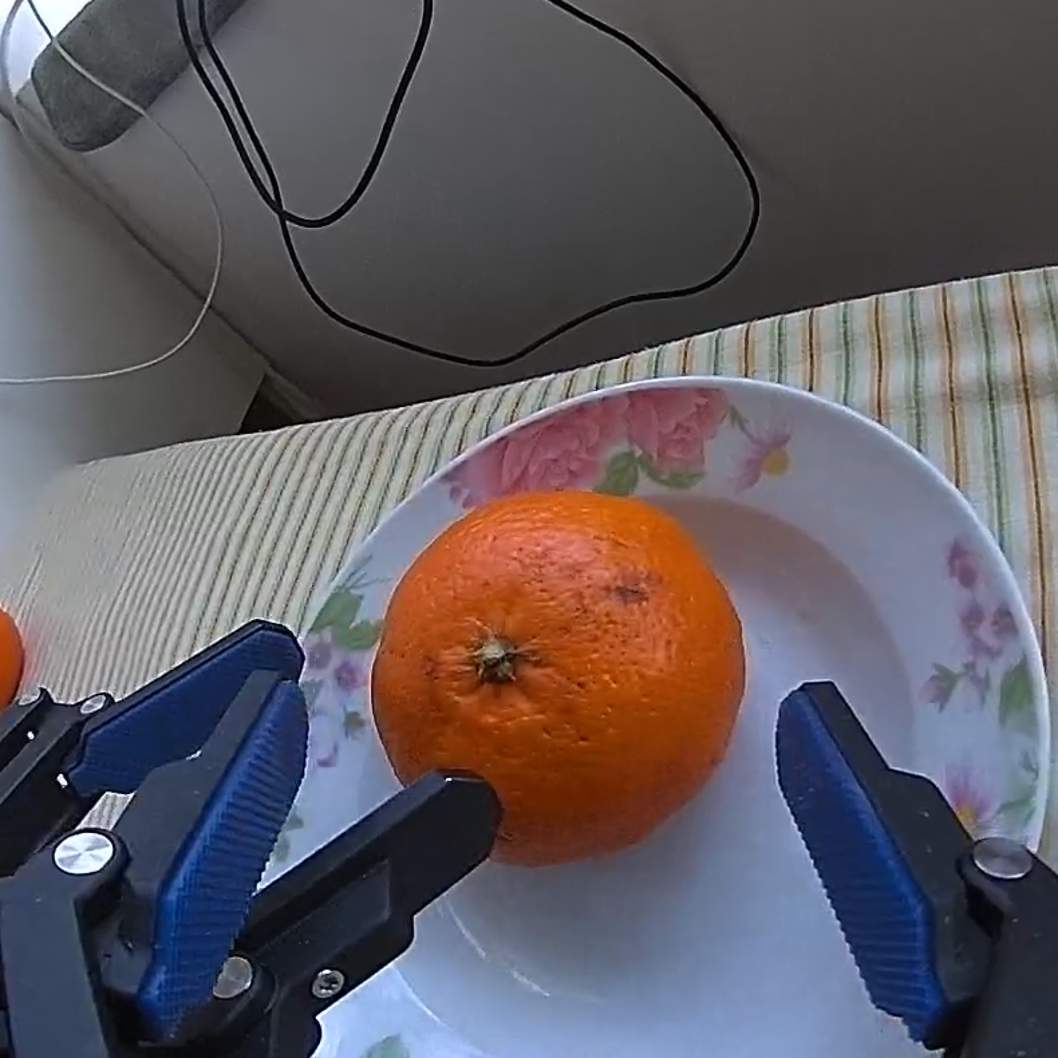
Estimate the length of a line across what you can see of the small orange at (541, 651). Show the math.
Real size ≈ 6.9 cm
Opposite edges: (423, 552), (701, 785)
Size in the image = √((701 − 423)² + (785 − 552)²) = 363 px
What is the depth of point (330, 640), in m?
0.21
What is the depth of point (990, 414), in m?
0.17
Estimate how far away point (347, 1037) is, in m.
0.14
